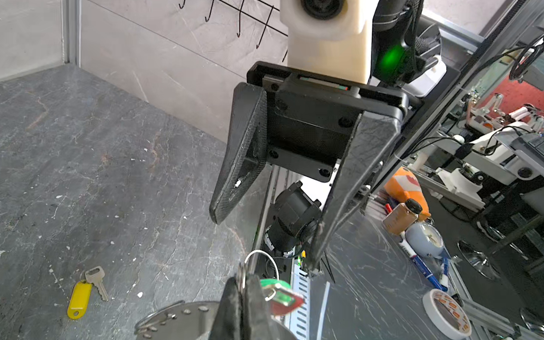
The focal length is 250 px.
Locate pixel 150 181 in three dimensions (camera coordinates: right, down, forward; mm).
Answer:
(-270, 23, 532)

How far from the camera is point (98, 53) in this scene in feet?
2.378

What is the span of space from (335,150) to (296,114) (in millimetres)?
39

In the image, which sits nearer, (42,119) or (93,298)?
(93,298)

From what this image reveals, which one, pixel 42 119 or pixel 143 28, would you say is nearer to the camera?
pixel 42 119

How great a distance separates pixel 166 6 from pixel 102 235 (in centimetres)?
57.5

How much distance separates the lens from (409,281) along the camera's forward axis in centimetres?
68.4

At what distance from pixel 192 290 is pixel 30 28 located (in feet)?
2.457

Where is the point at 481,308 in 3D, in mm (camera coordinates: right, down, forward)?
(504, 310, 703)

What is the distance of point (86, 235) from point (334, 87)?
45.1cm

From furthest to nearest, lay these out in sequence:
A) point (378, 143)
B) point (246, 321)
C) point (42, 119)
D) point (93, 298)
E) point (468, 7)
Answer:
point (468, 7) → point (42, 119) → point (93, 298) → point (378, 143) → point (246, 321)

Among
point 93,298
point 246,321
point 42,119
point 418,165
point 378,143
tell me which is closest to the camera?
point 246,321

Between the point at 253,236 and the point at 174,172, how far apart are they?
23.3 centimetres

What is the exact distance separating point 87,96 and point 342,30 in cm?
76.1

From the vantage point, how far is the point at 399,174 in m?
0.911

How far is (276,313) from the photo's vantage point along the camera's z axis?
14.2cm

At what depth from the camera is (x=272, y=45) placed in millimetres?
650

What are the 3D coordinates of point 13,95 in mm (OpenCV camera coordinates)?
(-611, -163, 513)

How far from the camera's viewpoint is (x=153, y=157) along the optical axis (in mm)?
584

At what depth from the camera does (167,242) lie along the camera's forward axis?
45.7 cm

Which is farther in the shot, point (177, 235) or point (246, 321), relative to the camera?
point (177, 235)

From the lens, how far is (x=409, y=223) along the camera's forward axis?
30.14 inches

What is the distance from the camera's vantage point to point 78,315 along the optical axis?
32.5 centimetres
